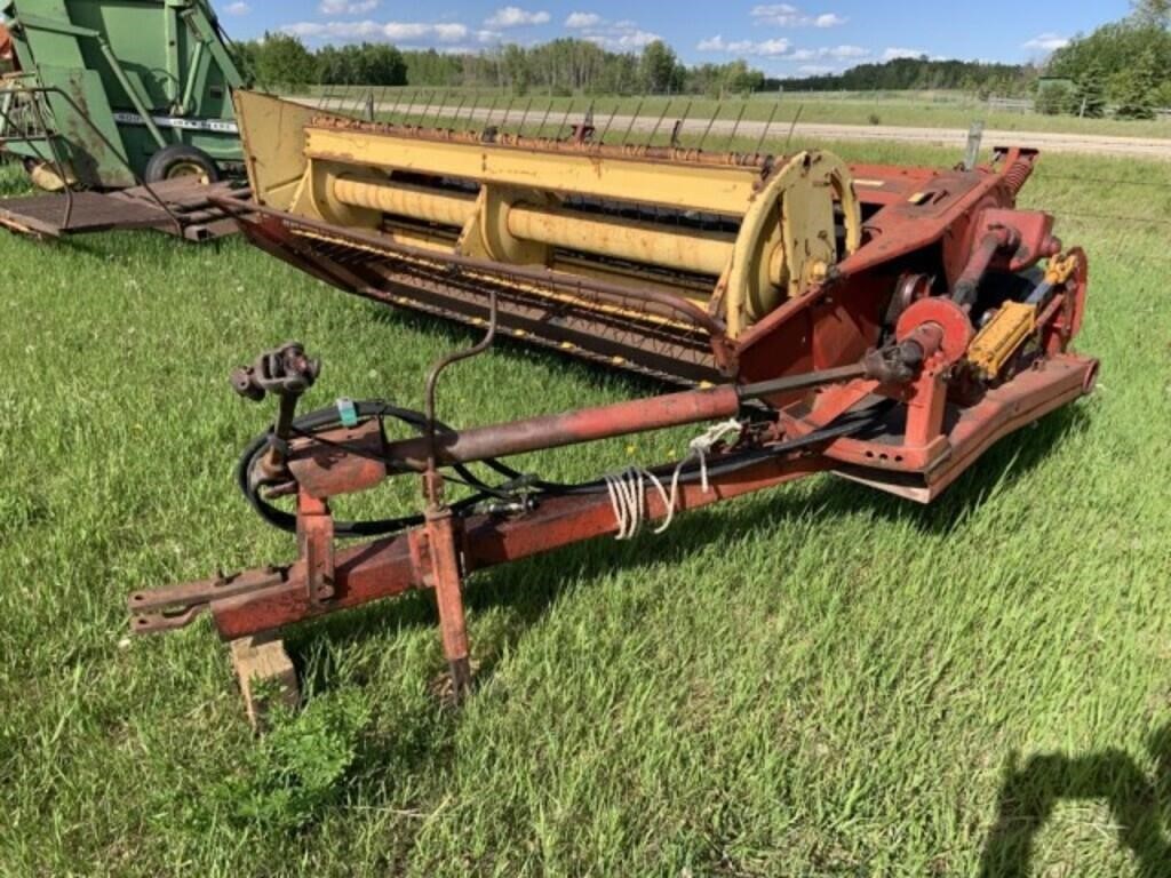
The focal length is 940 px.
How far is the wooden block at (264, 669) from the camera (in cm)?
255.3
